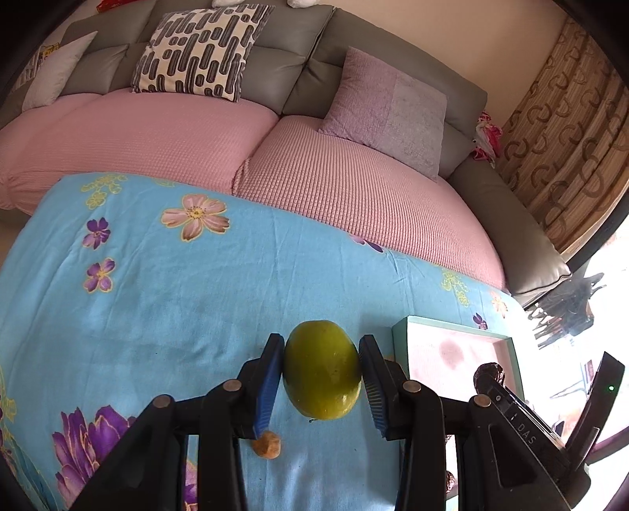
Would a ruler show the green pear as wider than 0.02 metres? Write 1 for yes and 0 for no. 1
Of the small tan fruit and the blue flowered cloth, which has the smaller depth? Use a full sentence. Depth-wise, of the small tan fruit and the blue flowered cloth, the nearer is the small tan fruit.
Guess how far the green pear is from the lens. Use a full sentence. Looking through the camera, the green pear is about 0.093 metres away.
